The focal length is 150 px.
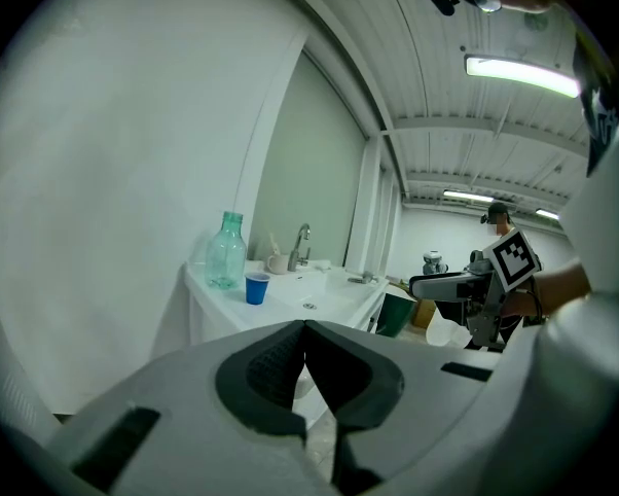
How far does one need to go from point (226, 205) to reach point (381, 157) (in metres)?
2.883

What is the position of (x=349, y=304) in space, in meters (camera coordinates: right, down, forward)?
(0.232, 0.327, 0.866)

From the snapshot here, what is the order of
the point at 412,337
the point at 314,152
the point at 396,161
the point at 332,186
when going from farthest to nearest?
the point at 396,161 → the point at 412,337 → the point at 332,186 → the point at 314,152

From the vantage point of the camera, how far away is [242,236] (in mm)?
608

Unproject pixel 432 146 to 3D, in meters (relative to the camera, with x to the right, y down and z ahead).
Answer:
(2.209, -1.784, 2.057)

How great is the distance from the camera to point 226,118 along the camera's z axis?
43.6 cm

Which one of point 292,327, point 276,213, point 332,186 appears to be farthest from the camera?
point 332,186

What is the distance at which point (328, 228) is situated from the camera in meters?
1.485

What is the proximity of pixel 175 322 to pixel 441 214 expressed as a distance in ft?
17.873

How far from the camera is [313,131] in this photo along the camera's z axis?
102.8 cm

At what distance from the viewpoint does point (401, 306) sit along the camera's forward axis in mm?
1249

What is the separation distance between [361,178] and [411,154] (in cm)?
167.7

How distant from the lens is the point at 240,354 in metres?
0.062

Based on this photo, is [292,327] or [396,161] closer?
[292,327]

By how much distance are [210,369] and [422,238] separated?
5.002 meters

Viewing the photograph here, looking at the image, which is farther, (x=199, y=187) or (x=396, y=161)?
(x=396, y=161)

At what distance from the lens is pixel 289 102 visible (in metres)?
0.780

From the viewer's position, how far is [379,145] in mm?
1922

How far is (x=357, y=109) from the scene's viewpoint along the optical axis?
145.0 cm

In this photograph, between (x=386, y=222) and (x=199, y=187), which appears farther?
(x=386, y=222)

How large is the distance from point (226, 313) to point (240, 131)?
645 mm

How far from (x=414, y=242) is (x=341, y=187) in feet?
11.779

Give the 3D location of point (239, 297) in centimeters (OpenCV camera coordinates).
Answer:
(-20.2, 14.5, 41.2)
